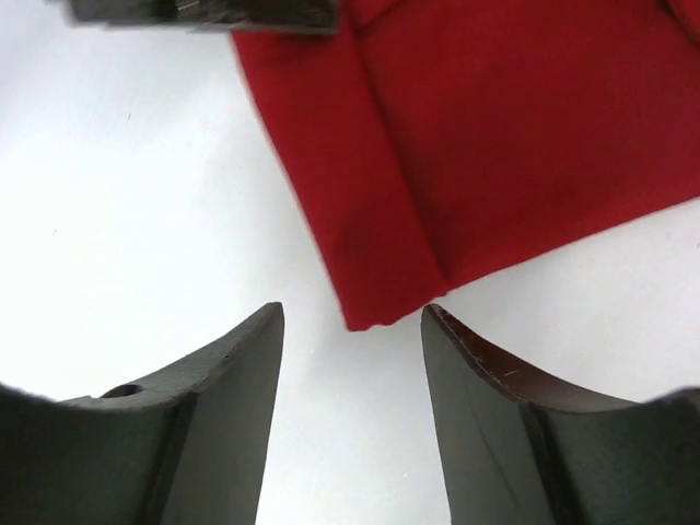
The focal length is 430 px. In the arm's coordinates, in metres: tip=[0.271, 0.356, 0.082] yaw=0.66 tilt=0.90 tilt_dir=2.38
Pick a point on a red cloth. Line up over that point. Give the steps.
Red cloth: at (457, 137)
Going straight down, the gripper lands at: (375, 299)
Error right in the image: about 0.040 m
Error up in the image: about 0.076 m
Image right, in the arm's axes = (cos(yaw), sin(yaw)) = (cos(0.66), sin(0.66)) = (0.790, 0.613)
Image up, in the arm's axes = (-sin(yaw), cos(yaw)) = (-0.613, 0.790)
Move = error right * image right + error up * image up = 0.040 * (0.790, 0.613) + 0.076 * (-0.613, 0.790) = (-0.015, 0.085) m
Target = tip + move = (0.271, 0.356) + (-0.015, 0.085) = (0.256, 0.441) m
Length of the move = sqrt((-0.015)^2 + 0.085^2) = 0.086 m
Lined up before the move (within 0.02 m)? 0.086 >= 0.02, so no
